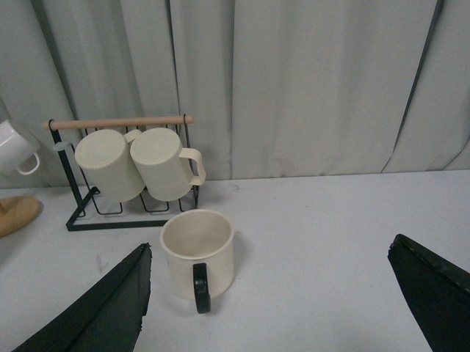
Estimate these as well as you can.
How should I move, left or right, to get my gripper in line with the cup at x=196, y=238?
Left.
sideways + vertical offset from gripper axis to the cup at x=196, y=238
6.8 centimeters to the left / 22.8 centimeters down.
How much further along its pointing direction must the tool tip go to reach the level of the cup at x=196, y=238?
~26.0 centimeters.
